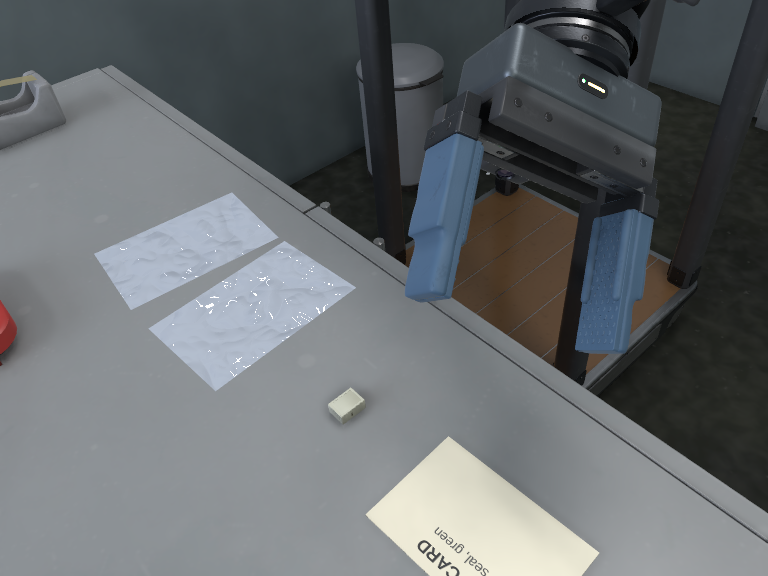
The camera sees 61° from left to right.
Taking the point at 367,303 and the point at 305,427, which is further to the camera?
the point at 367,303

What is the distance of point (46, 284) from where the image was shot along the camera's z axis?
0.61m

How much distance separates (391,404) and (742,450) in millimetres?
1122

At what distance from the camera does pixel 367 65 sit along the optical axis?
4.009 ft

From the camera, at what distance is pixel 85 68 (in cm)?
151.5

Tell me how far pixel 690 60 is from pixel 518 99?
2.31m

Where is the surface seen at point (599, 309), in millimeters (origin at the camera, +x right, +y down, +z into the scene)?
(112, 11, 341)

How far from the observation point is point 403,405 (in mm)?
482

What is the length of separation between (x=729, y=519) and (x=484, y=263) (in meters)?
1.18

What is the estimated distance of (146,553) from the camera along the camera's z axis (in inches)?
16.34

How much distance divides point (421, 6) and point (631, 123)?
1962 millimetres

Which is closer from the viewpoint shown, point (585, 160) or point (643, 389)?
point (585, 160)

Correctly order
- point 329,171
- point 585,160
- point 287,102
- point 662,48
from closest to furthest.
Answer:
1. point 585,160
2. point 287,102
3. point 329,171
4. point 662,48

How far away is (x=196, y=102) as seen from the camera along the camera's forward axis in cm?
174.5

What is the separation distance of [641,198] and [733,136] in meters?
1.01

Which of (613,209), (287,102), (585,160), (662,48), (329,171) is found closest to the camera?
(585,160)

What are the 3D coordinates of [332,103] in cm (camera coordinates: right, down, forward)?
(-16.1, -57.8, 206.0)

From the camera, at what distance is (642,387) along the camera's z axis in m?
1.45

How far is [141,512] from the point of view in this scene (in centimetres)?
43.6

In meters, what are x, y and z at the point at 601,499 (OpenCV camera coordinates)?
(0.138, 0.135, 0.419)

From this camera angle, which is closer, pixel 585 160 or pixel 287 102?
pixel 585 160

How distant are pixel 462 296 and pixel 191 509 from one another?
3.628 feet

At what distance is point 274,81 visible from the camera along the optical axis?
6.156 feet
